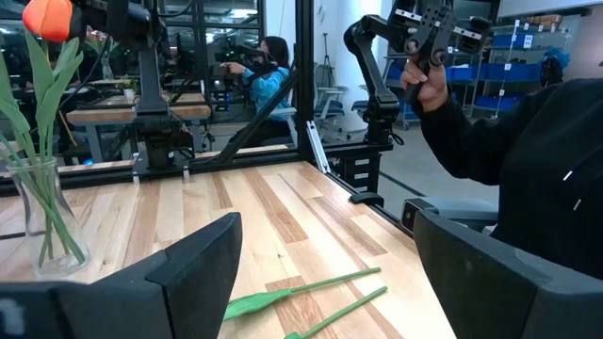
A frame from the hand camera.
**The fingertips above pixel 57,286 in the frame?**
Yes.

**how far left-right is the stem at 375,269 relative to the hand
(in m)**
0.084 metres right.

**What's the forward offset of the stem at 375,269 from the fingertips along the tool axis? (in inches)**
About 9.4 inches.

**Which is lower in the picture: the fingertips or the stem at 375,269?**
The stem at 375,269.

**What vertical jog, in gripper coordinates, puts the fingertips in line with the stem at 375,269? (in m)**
0.203 metres down.

